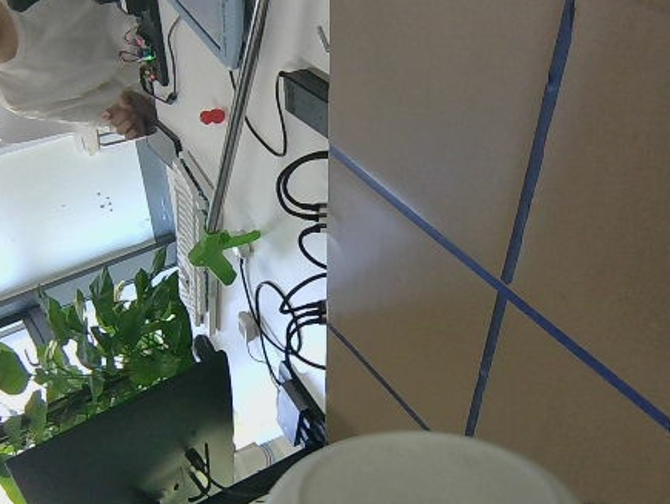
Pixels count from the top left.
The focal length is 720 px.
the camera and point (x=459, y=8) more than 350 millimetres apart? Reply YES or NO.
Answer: YES
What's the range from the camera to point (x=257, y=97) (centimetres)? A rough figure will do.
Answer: around 94 centimetres
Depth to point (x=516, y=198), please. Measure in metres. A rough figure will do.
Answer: around 0.50 metres
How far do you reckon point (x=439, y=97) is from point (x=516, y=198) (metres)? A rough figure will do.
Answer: around 0.10 metres
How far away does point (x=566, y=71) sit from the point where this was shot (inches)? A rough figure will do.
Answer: around 17 inches
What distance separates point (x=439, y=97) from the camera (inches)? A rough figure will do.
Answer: around 21 inches
